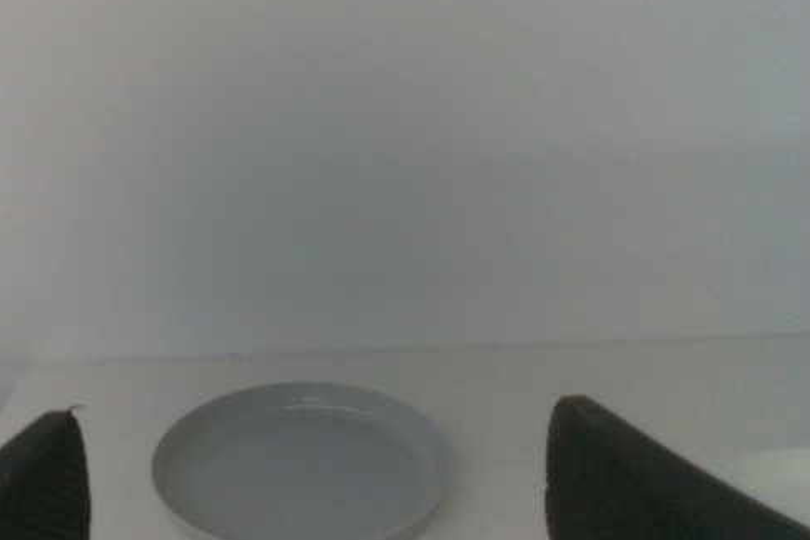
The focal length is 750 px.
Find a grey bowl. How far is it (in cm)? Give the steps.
Pixel: (301, 468)
Endpoints: (152, 474), (448, 474)
Apparent size = 448 - 152 = 296 px
True size ≈ 18.1 cm
Depth = focal length × true size / apparent size = 750 × 18.1 / 296 = 45.9 cm
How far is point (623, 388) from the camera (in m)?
0.577
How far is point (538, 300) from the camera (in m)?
0.648
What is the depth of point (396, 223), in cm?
62.0
